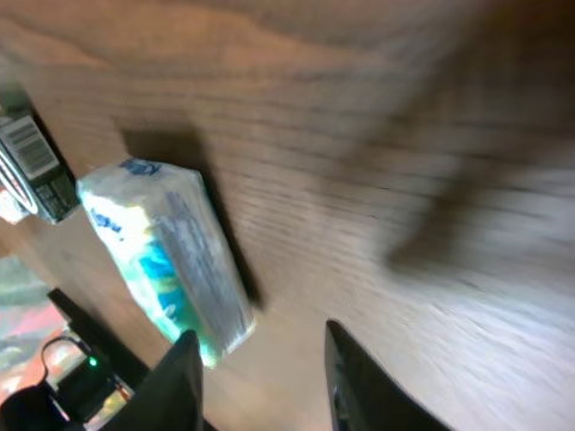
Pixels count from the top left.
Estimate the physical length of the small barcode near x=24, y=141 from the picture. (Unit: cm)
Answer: 3.0 cm
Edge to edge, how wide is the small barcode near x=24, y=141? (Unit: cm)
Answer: 1.8 cm
